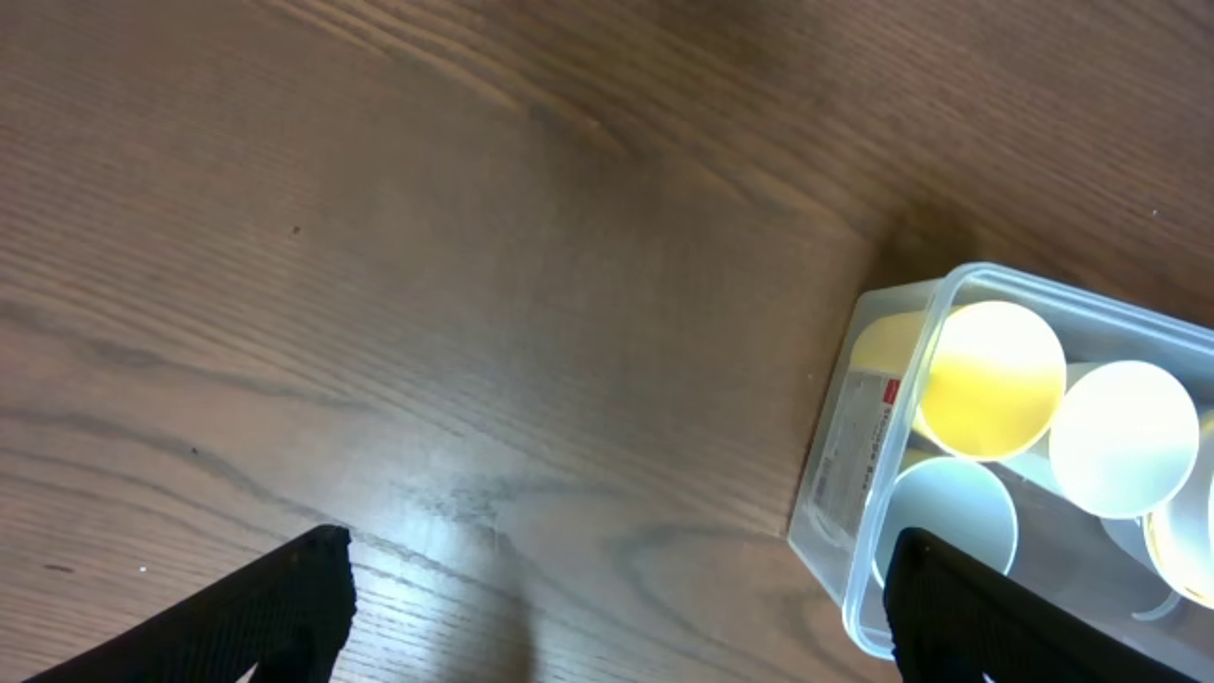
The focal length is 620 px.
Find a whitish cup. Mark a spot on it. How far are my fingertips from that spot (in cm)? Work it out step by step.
Where the fingertips would meet: pixel (606, 560), depth ≈ 9.5 cm
Whitish cup: pixel (1123, 433), depth ≈ 29.7 cm
Ahead = object depth − fingertip depth = 29.7 − 9.5 = 20.2 cm
Right of the fingertips ≈ 25.0 cm
Down from the fingertips ≈ 1.1 cm
Distance = √(ahead² + right² + down²) = √(20.2² + 25.0² + 1.1²) = 32.2 cm
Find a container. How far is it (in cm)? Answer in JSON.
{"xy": [1072, 566], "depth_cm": 40.3}
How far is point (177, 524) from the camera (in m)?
0.327
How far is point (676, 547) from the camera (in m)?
0.365
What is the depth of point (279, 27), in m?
0.319
